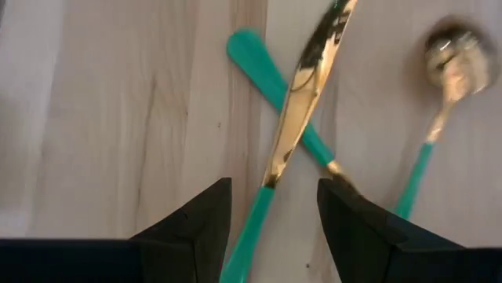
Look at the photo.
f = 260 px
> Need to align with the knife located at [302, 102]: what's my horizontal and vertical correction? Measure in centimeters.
1.9 centimetres right and 2.6 centimetres up.
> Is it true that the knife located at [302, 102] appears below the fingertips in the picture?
No.
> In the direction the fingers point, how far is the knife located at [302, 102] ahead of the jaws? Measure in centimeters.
About 5.2 centimetres.
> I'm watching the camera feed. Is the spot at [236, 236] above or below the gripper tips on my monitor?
Below.
